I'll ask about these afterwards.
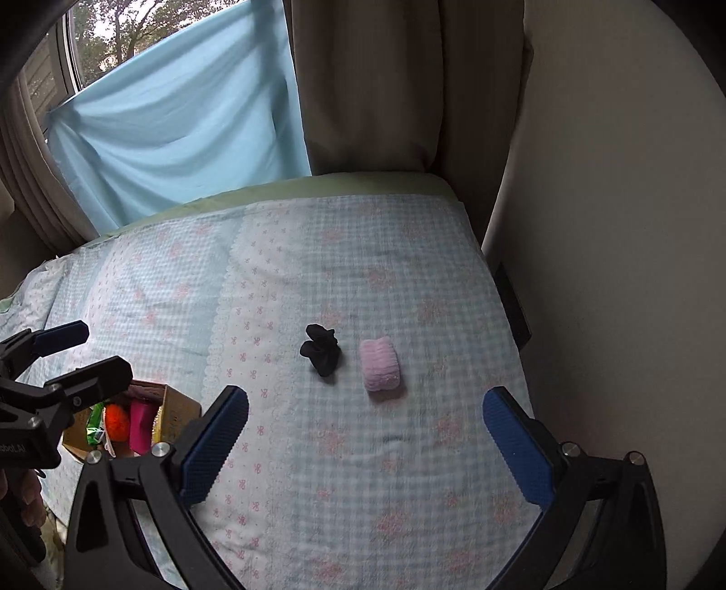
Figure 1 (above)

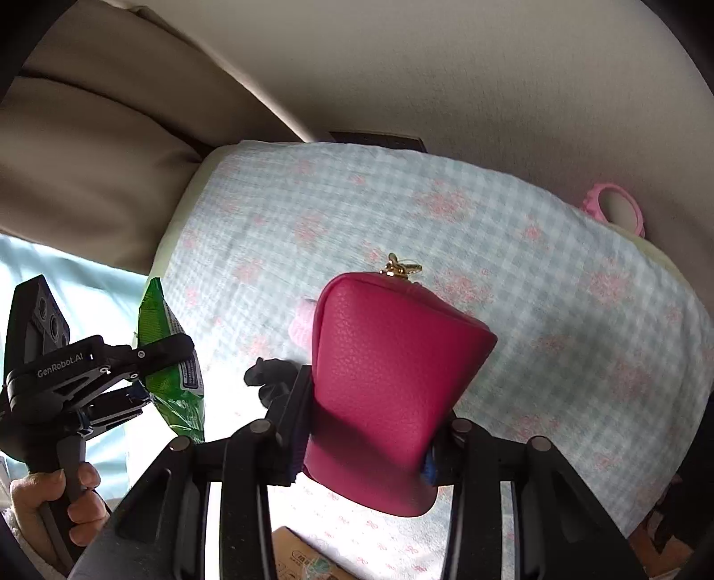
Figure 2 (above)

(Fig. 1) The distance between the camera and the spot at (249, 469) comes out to 0.346 m.
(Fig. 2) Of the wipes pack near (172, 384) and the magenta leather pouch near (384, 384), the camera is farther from the wipes pack.
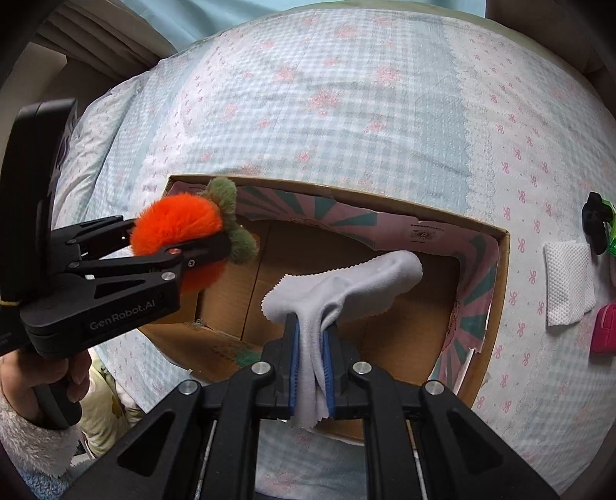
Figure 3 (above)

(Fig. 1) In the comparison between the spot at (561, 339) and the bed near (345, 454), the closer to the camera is the bed near (345, 454).
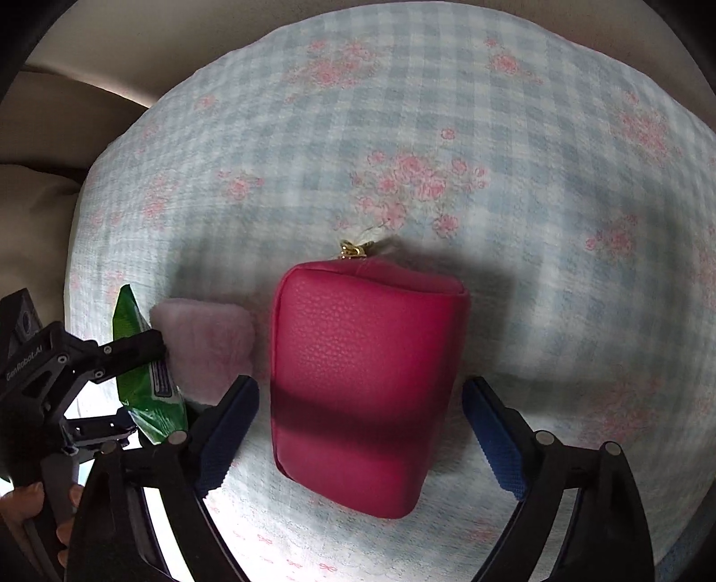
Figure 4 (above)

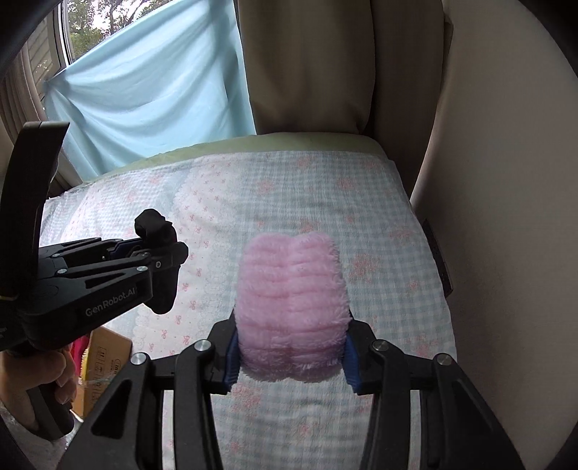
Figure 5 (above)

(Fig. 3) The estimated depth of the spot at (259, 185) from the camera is 0.183 m.
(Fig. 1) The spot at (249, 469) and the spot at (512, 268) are 0.767 m apart.
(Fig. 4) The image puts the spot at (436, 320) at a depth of 0.081 m.
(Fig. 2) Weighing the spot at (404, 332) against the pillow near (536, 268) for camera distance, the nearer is the spot at (404, 332).
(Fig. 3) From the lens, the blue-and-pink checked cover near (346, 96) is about 0.268 m away.
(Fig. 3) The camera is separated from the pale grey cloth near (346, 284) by 0.124 m.
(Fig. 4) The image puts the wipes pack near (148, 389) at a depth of 0.119 m.
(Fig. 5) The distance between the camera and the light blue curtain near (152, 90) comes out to 0.626 m.
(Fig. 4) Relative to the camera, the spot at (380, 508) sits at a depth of 0.096 m.
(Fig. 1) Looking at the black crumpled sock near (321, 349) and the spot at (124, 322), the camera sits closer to the black crumpled sock near (321, 349).
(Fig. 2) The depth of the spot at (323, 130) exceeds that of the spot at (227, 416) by 0.233 m.
